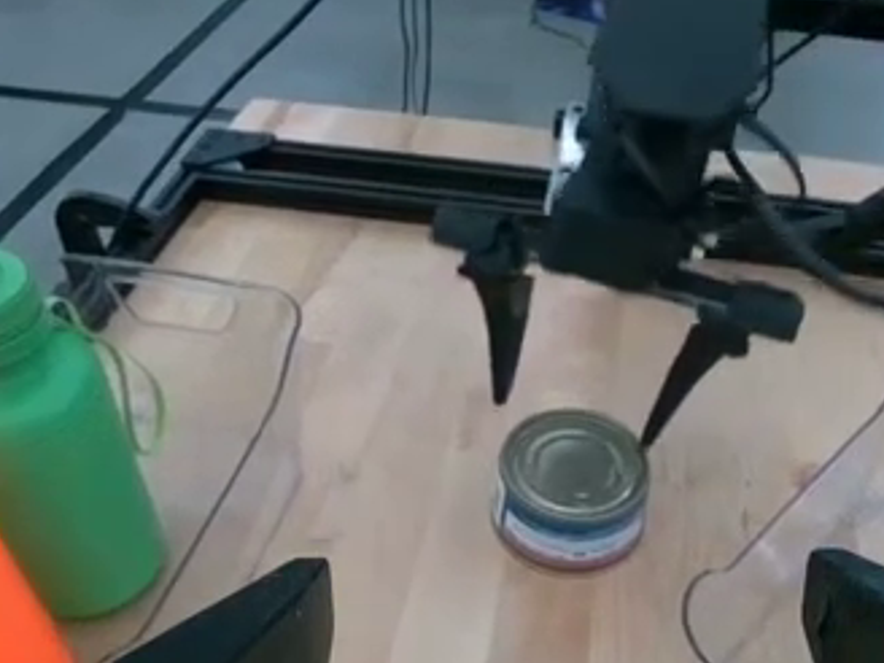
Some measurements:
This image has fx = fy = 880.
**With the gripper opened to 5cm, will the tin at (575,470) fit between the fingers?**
No

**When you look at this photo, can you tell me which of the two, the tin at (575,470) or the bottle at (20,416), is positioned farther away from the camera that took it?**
The tin

